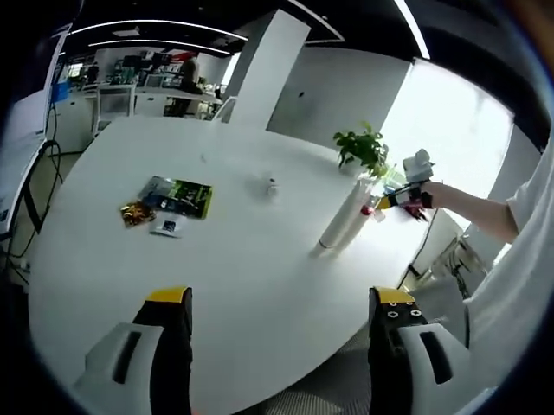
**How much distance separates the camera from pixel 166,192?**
About 34.6 centimeters.

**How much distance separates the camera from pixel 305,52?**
About 290.0 centimeters.

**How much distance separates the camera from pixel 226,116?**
About 257.6 centimeters.

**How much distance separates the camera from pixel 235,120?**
About 263.5 centimeters.

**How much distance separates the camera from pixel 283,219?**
About 43.7 centimeters.

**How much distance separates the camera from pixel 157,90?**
About 179.5 centimeters.

